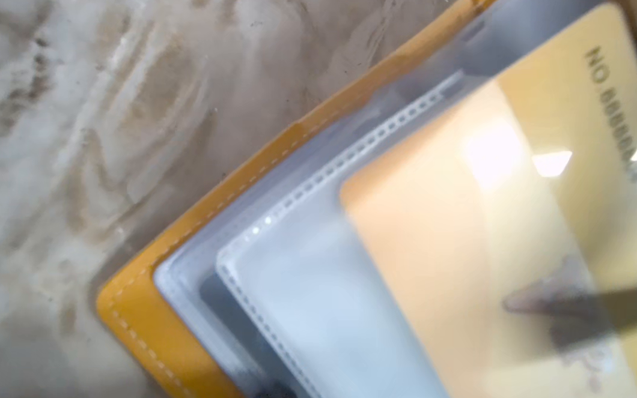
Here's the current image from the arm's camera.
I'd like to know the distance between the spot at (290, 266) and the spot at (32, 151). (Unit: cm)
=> 6 cm
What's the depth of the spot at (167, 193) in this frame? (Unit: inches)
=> 4 in
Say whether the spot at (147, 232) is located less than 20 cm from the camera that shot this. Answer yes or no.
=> yes
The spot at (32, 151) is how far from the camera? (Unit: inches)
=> 3 in
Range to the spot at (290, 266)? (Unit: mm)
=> 75 mm
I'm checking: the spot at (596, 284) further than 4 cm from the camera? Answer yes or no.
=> yes
